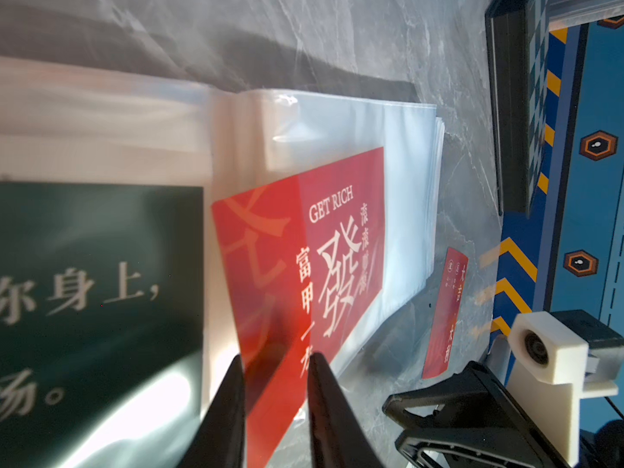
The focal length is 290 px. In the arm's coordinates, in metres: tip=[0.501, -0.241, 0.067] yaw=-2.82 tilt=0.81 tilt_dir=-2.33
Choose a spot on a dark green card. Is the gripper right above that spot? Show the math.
Dark green card: pixel (41, 285)
Spot straight below the gripper: (276, 364)
Gap right in the picture ≈ -0.057 m
Gap up in the picture ≈ 0.035 m
Picture right, in the arm's axes = (cos(yaw), sin(yaw)) = (cos(-2.82), sin(-2.82)) = (-0.949, -0.316)
Picture up, in the arm's axes = (-sin(yaw), cos(yaw)) = (0.316, -0.949)
Move = gap right * picture right + gap up * picture up = -0.057 * (-0.949, -0.316) + 0.035 * (0.316, -0.949) = (0.065, -0.015) m
Goal = tip + move = (0.501, -0.241) + (0.065, -0.015) = (0.566, -0.256) m
Length of the move = sqrt(0.065^2 + (-0.015)^2) = 0.067 m
Lined up (within 0.02 m)? 0.067 >= 0.02, so no
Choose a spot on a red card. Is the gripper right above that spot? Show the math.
Red card: pixel (452, 283)
Spot straight below the gripper: (276, 364)
Gap right in the picture ≈ 0.330 m
Gap up in the picture ≈ -0.074 m, after correcting for the viewing angle (in raw pixels, the point is above the landing spot)
Picture right, in the arm's axes = (cos(yaw), sin(yaw)) = (cos(-2.82), sin(-2.82)) = (-0.949, -0.316)
Picture up, in the arm's axes = (-sin(yaw), cos(yaw)) = (0.316, -0.949)
Move = gap right * picture right + gap up * picture up = 0.330 * (-0.949, -0.316) + (-0.074) * (0.316, -0.949) = (-0.337, -0.034) m
Goal = tip + move = (0.501, -0.241) + (-0.337, -0.034) = (0.164, -0.275) m
Length of the move = sqrt((-0.337)^2 + (-0.034)^2) = 0.339 m
Lined up (within 0.02 m)? 0.339 >= 0.02, so no
